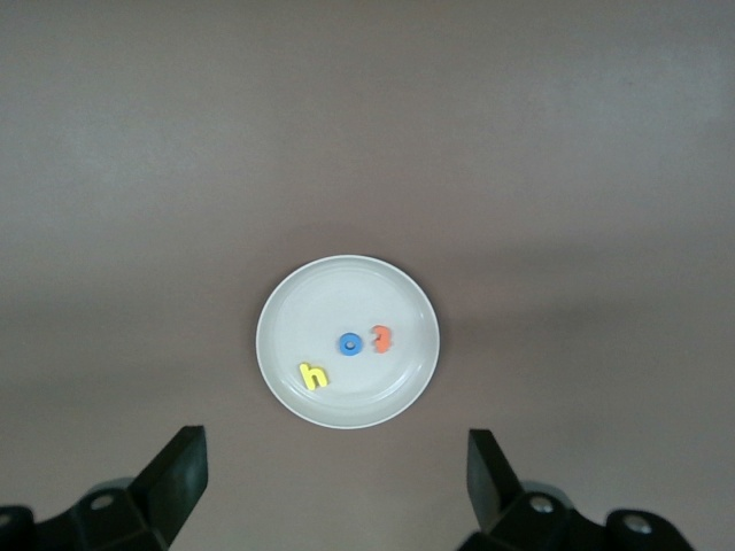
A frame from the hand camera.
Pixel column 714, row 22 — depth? 17.9 in.
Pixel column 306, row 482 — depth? 21.3 in.
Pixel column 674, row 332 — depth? 20.5 in.
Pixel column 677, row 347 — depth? 20.7 in.
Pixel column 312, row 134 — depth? 18.2 in.
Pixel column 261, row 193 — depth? 18.6 in.
